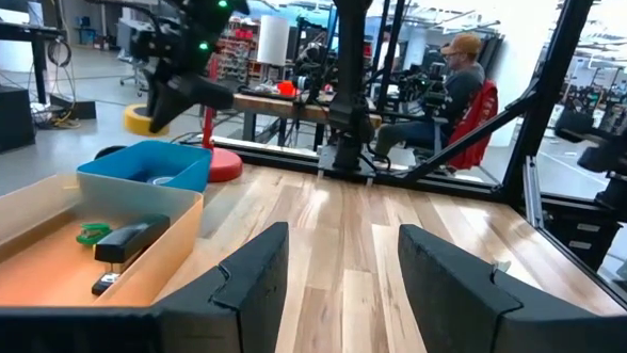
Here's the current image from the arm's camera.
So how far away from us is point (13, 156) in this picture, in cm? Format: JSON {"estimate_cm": 281.6}
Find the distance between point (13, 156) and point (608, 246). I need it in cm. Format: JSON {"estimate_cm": 374.9}
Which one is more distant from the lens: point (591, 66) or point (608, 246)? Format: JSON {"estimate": "point (591, 66)"}
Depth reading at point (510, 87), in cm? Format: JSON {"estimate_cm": 411.2}
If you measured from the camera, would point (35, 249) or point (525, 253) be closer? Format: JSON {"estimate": "point (35, 249)"}
